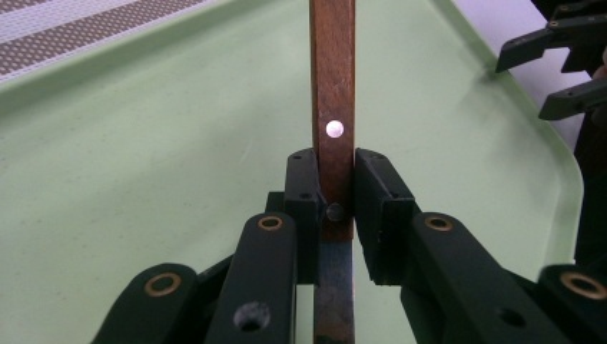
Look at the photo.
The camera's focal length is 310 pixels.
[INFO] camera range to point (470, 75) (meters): 0.26
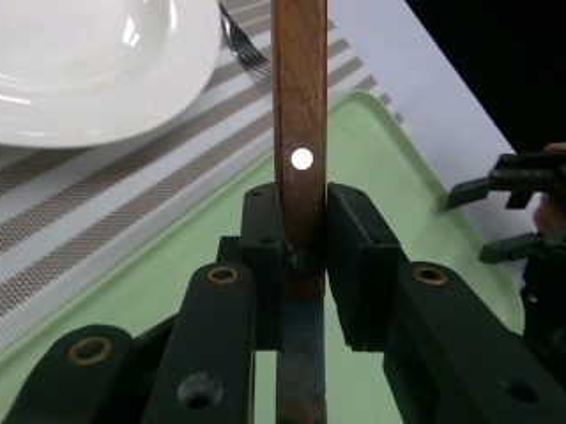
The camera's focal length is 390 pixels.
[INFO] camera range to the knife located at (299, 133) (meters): 0.09
